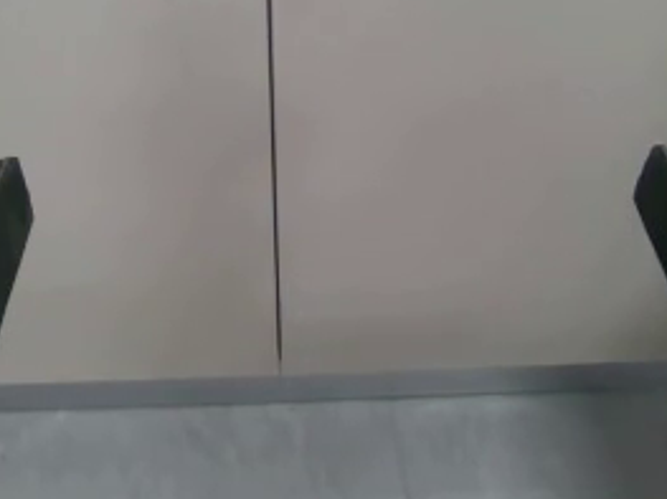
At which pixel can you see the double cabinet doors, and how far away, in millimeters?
(280, 54), 575 millimeters

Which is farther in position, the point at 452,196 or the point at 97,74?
the point at 452,196

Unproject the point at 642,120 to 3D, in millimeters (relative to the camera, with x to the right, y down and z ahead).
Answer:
(234, -98, 637)

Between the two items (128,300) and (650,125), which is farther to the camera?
(128,300)

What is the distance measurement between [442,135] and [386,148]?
0.043 metres

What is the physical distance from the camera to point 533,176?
66.8 cm

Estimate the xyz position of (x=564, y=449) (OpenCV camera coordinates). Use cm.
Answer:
(24.1, 21.1, 88.9)

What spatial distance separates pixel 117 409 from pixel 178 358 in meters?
0.167

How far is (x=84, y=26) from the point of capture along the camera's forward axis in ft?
1.791

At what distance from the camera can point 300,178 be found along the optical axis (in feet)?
2.140

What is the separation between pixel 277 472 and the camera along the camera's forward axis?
0.860m

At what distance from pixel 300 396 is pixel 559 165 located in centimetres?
40.4

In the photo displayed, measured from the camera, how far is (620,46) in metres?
0.592

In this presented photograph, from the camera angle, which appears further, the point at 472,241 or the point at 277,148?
the point at 472,241

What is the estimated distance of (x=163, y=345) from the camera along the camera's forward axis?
2.532ft

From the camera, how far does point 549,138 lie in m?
0.643

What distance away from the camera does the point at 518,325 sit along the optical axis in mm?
790

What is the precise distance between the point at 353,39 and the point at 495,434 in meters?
0.501
